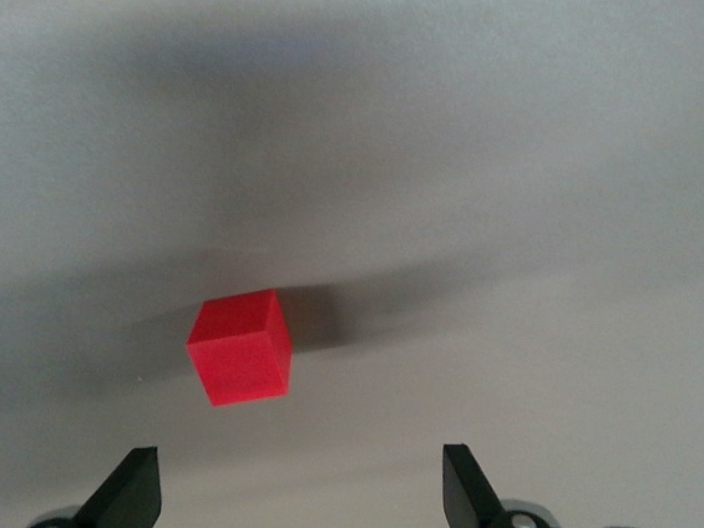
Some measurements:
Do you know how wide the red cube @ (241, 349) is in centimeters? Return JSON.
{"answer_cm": 4.7}
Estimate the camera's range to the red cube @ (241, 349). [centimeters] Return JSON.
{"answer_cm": 19.5}
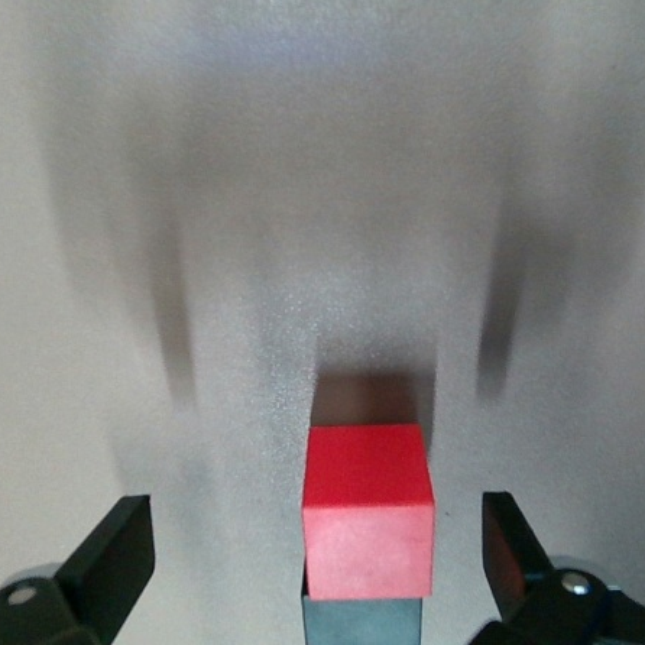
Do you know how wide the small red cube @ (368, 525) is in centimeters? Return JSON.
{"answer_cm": 3.4}
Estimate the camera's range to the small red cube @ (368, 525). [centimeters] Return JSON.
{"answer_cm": 14.4}
